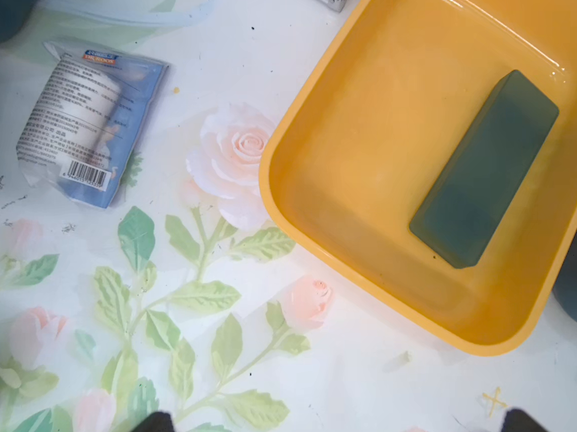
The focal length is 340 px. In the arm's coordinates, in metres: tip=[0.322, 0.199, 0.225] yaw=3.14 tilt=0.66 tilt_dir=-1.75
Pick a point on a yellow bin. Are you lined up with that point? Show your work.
Yellow bin: pixel (280, 165)
Spot straight below the gripper: (304, 335)
Gap right in the picture ≈ -0.025 m
Gap up in the picture ≈ 0.131 m
Picture right, in the arm's axes = (cos(yaw), sin(yaw)) = (cos(3.14), sin(3.14)) = (-1.000, 0.002)
Picture up, in the arm's axes = (-sin(yaw), cos(yaw)) = (-0.002, -1.000)
Move = gap right × picture right + gap up × picture up = -0.025 × (-1.000, 0.002) + 0.131 × (-0.002, -1.000) = (0.025, -0.131) m
Goal = tip + move = (0.322, 0.199) + (0.025, -0.131) = (0.347, 0.068) m
Length of the move = √(0.025² + (-0.131)²) = 0.133 m
Lined up (within 0.02 m)? 0.133 ≥ 0.02, so no
